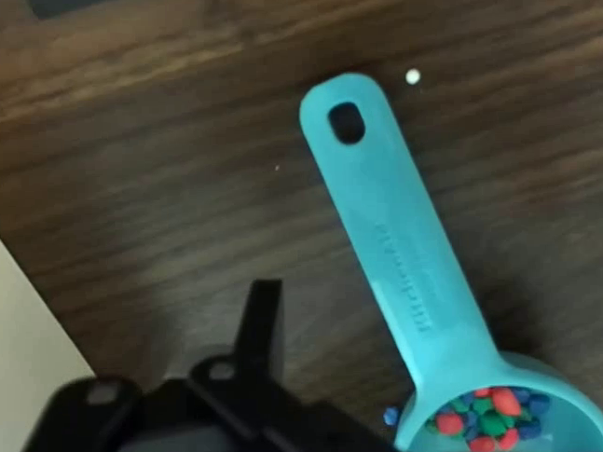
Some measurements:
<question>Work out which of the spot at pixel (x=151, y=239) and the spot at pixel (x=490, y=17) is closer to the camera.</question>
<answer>the spot at pixel (x=490, y=17)</answer>
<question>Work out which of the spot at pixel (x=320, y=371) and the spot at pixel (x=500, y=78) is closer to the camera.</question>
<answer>the spot at pixel (x=500, y=78)</answer>
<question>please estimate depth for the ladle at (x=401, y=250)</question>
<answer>166 millimetres</answer>
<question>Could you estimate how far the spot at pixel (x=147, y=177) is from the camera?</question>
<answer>180 millimetres</answer>
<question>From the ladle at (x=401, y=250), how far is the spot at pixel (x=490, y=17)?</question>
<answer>60 millimetres</answer>
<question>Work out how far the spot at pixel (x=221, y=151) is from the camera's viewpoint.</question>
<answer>176 millimetres</answer>
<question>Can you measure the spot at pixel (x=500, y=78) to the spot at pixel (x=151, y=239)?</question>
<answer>101 millimetres</answer>
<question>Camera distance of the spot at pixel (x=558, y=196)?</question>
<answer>181 millimetres</answer>
